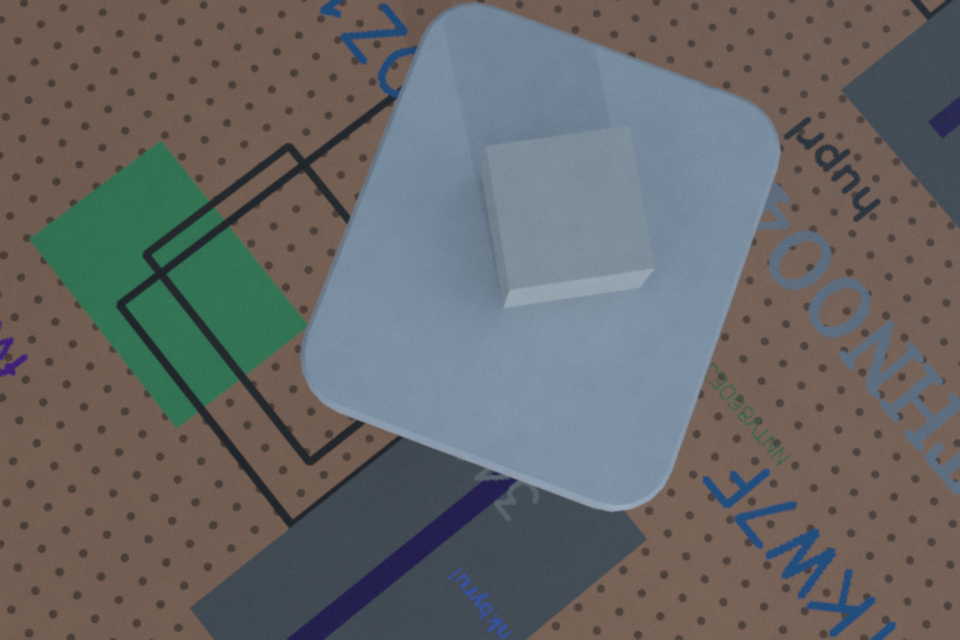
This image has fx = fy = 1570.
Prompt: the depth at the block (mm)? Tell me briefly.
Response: 306 millimetres or so.

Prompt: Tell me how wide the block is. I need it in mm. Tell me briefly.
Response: roughly 30 millimetres

